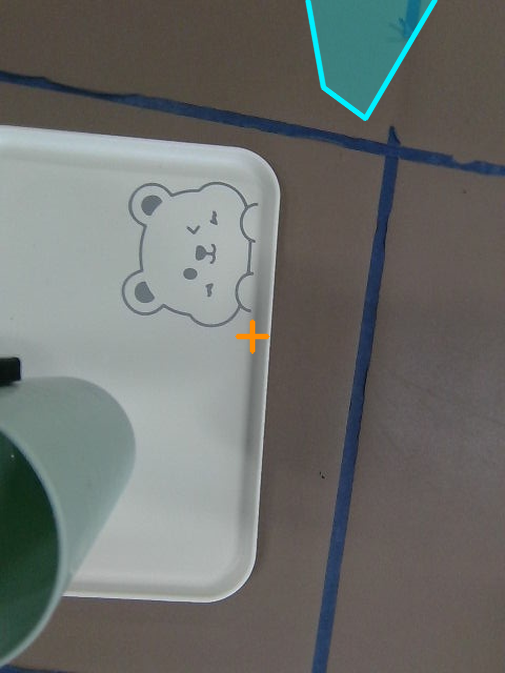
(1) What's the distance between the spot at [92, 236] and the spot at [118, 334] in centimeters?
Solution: About 7.1 cm.
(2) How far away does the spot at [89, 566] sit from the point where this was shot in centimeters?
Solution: About 32.8 cm.
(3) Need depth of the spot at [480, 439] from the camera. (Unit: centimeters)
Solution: About 35.1 cm.
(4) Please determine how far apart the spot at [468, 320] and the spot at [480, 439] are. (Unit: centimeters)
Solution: About 8.6 cm.
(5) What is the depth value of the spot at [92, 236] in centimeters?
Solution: About 33.9 cm.
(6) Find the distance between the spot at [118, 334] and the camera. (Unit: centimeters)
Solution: About 33.8 cm.
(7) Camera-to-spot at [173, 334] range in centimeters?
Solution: About 34.0 cm.
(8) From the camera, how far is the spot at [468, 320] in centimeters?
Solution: About 35.5 cm.
